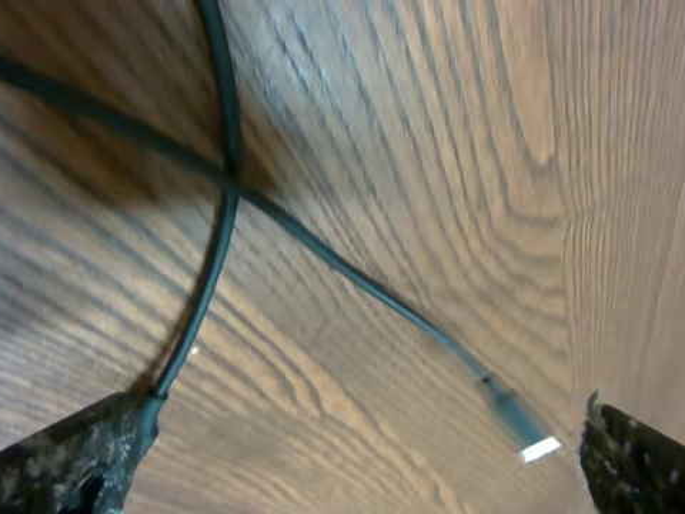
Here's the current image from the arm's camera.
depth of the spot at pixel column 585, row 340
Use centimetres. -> 30.4 centimetres
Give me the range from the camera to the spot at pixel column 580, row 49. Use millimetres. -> 152 millimetres
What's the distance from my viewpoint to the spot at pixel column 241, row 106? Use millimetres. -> 111 millimetres
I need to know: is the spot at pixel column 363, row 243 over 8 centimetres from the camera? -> Yep
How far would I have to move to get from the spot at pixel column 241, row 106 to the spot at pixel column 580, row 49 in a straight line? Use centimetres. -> 11.7 centimetres
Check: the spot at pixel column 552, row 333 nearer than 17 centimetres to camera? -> Nope
